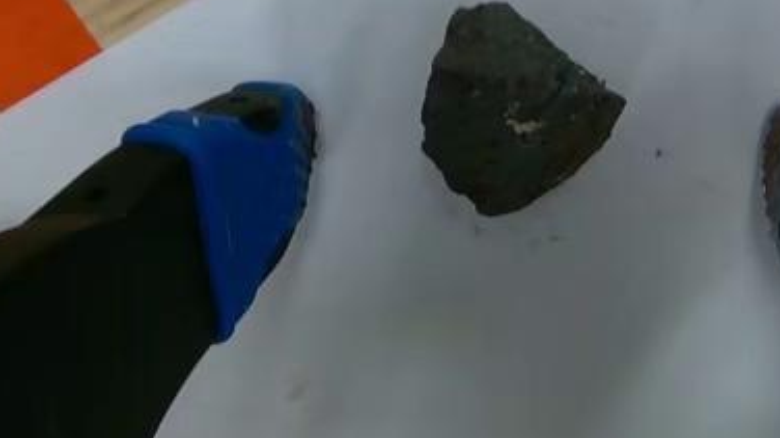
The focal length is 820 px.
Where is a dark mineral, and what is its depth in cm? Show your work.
Position in the image: (517, 113)
Edges: (446, 179), (555, 46)
Size in pixels = √((555 − 446)² + (179 − 46)²) = 172 px
True size ≈ 2.2 cm
Distance = focal length × true size / size in pixels = 820 × 2.2 / 172 = 10.5 cm
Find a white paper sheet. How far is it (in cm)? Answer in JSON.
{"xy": [581, 393], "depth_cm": 13.3}
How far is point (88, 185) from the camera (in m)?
0.09
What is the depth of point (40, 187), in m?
0.12
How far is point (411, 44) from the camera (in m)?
0.11
